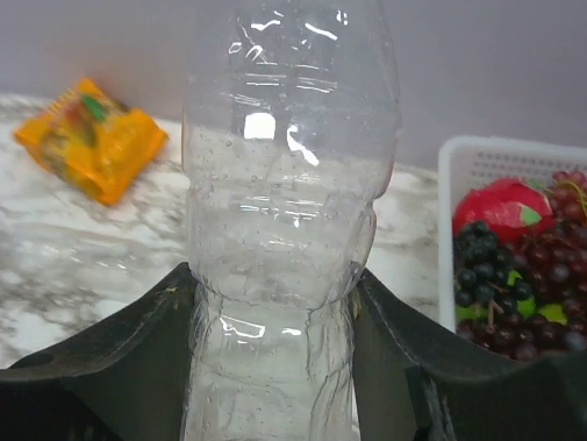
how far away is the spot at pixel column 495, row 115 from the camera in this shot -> approx. 55.0 centimeters
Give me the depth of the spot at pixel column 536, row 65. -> approx. 48.0 centimeters
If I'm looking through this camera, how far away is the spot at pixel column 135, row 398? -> approx. 8.0 centimeters
